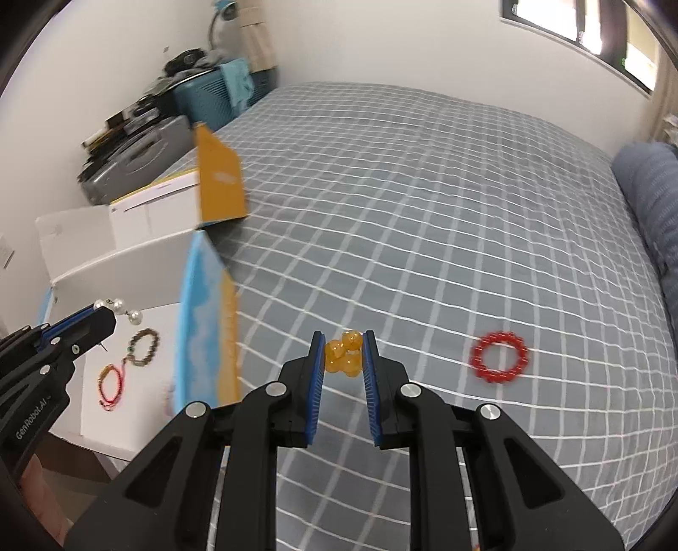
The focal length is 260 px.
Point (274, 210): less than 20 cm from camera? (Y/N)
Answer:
N
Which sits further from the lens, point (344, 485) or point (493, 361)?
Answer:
point (493, 361)
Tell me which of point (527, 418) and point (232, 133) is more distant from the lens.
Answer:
point (232, 133)
